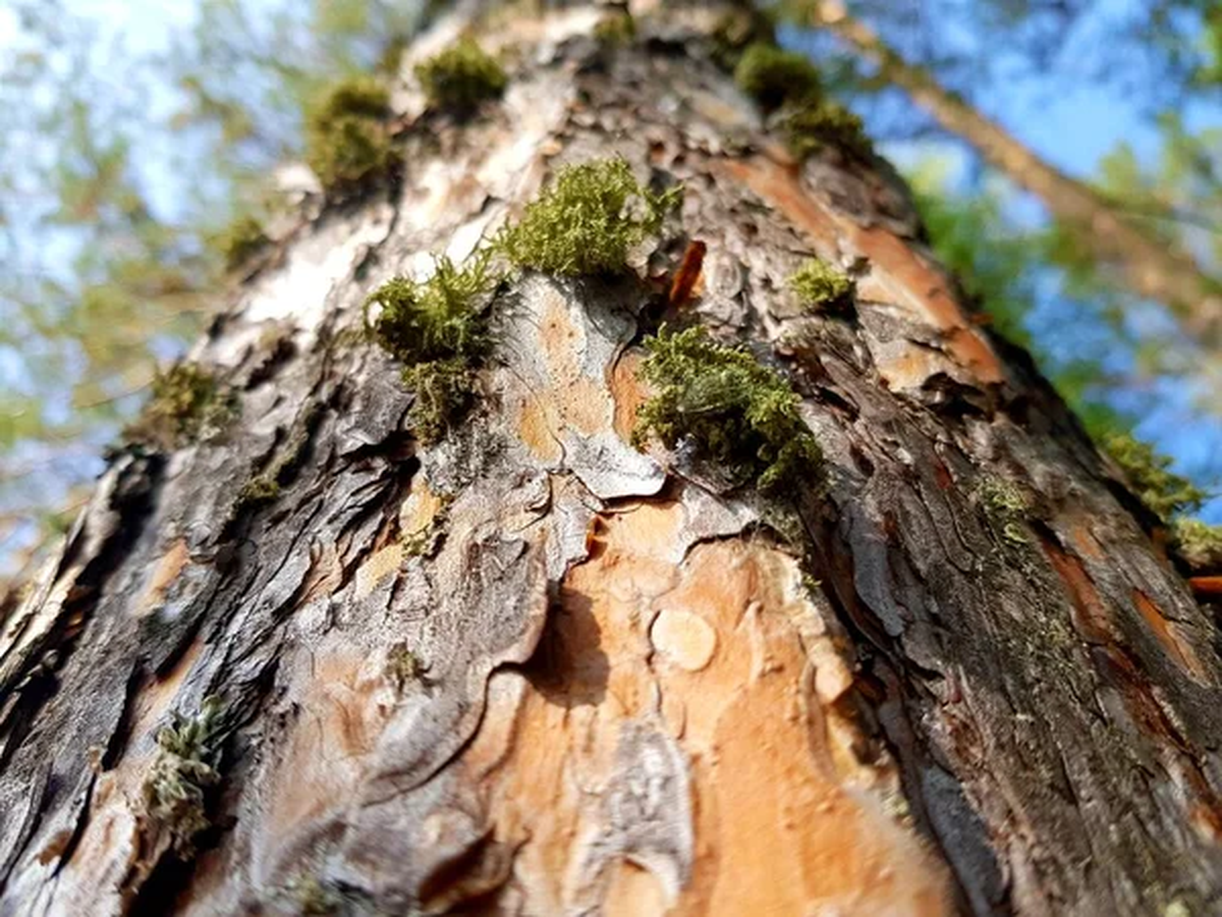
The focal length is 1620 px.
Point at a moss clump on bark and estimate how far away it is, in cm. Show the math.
Pixel: (726, 410)
Opposite edges: (646, 349), (819, 473)
Size in the image = √((819 − 646)² + (473 − 349)²) = 213 px
True size ≈ 4.0 cm
Distance from the camera = focal length × true size / size in the image = 1620 × 4.0 / 213 = 30.4 cm
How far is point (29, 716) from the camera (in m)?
0.31
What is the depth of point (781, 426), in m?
0.30
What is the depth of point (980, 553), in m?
0.32
